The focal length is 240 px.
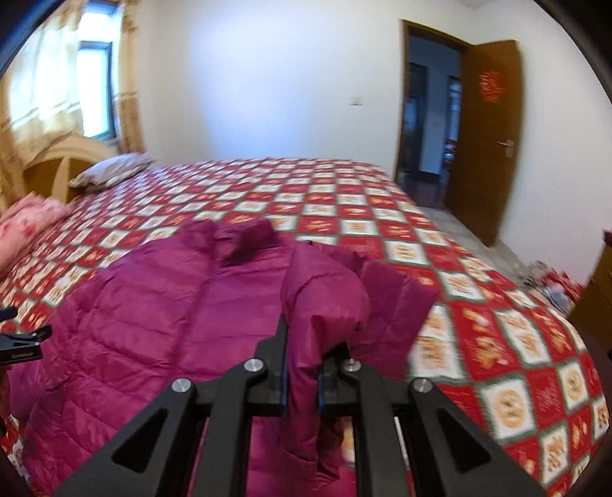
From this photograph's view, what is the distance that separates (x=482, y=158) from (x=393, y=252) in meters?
2.121

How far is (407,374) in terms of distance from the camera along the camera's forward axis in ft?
0.769

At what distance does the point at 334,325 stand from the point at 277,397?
0.032 meters

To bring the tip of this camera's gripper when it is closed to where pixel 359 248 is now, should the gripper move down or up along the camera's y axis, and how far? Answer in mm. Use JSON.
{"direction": "up", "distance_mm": 62}

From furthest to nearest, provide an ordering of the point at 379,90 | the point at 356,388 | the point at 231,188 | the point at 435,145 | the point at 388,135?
1. the point at 435,145
2. the point at 388,135
3. the point at 379,90
4. the point at 231,188
5. the point at 356,388

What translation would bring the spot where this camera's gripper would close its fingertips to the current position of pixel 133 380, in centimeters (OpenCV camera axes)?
(-19.9, 10.6, 7.0)

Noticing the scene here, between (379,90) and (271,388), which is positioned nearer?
(271,388)

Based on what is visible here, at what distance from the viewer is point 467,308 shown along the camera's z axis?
1.016 feet

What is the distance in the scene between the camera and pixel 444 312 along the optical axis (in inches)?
12.27

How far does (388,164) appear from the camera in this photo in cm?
210.5

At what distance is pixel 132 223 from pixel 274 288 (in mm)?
602

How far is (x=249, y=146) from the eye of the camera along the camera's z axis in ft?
6.739

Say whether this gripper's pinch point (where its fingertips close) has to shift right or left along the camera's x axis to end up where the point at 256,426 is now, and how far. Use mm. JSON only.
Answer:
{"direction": "left", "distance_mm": 33}

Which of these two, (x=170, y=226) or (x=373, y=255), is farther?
(x=170, y=226)

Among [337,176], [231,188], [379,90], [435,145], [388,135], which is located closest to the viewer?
[231,188]

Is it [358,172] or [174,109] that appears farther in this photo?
[174,109]

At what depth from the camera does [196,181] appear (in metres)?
0.934

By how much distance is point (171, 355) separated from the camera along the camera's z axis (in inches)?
9.51

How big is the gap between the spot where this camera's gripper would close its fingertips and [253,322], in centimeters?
15.6

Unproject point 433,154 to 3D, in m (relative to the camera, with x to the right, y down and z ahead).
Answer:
(2.402, -1.895, 3.357)

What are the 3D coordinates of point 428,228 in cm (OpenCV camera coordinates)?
(34.8, -8.6, 55.7)

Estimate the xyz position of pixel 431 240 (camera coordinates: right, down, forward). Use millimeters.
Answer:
(323, -50, 505)

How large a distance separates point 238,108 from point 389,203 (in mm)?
1906

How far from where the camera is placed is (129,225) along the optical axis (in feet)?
1.939

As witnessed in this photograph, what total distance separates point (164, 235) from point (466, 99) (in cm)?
281.6

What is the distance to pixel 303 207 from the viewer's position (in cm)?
64.4

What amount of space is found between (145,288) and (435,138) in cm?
444.8
